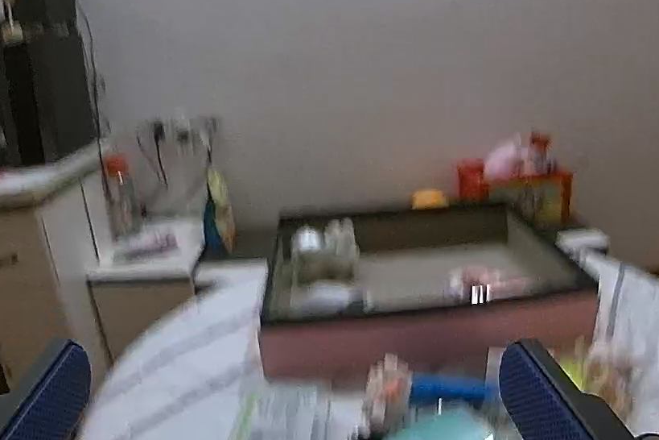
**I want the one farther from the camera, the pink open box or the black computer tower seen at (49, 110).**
black computer tower

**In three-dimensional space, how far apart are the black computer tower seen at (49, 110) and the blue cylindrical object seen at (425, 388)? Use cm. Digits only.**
120.3

